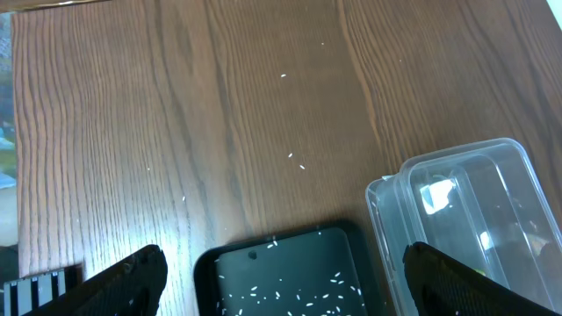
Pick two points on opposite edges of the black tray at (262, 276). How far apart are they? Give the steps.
Actual size ≈ 20.8 cm
Edge pixels: (194, 268), (373, 268)
Apparent size = 373 - 194 = 179 px
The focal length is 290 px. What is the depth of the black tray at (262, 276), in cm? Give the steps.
Depth = focal length × actual size / apparent size = 290 × 20.8 / 179 = 33.7 cm
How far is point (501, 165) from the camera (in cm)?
29.4
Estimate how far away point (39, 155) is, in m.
0.34
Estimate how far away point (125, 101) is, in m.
0.36
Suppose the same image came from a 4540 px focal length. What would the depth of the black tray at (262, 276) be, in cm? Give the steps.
Depth = focal length × actual size / apparent size = 4540 × 20.8 / 179 = 527.6 cm
